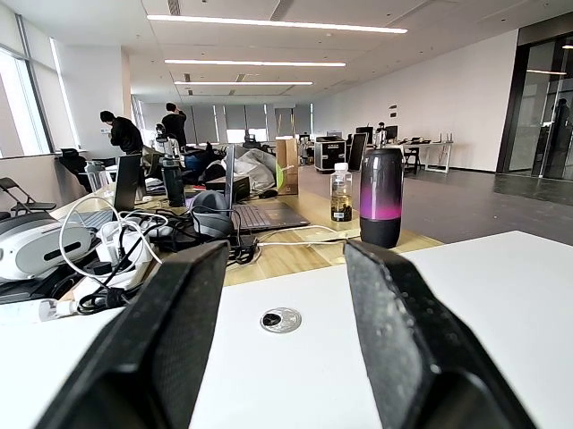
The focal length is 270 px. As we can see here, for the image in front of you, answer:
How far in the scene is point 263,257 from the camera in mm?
608

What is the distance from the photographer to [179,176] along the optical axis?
118.6 centimetres

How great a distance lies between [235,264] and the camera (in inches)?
22.82

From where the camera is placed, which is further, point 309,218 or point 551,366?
point 309,218

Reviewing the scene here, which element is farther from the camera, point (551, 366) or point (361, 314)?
point (551, 366)

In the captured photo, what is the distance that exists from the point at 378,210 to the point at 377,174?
7.7 centimetres

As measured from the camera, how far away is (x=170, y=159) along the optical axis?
3.716 feet

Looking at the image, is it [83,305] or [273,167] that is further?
[273,167]

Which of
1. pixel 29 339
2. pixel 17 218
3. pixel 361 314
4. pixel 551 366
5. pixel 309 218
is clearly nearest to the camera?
pixel 361 314

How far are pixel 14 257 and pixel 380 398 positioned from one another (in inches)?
23.89

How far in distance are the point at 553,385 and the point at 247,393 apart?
1.000ft

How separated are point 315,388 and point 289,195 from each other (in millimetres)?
1082

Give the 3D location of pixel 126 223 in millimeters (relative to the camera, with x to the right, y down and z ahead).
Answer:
(-319, -13, 543)

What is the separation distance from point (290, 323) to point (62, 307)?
0.356m

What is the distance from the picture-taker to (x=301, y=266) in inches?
21.82

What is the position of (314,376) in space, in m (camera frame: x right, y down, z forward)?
(0.030, 0.157, 0.291)

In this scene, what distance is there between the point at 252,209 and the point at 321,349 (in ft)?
2.422

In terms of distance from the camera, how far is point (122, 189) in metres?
0.899

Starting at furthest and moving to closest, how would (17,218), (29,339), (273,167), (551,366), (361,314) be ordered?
(273,167) > (17,218) > (29,339) > (551,366) > (361,314)

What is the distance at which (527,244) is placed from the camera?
575mm

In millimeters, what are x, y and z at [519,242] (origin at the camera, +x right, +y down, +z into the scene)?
(504, 26, 587)

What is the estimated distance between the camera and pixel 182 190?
1205mm

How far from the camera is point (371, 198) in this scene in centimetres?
59.5
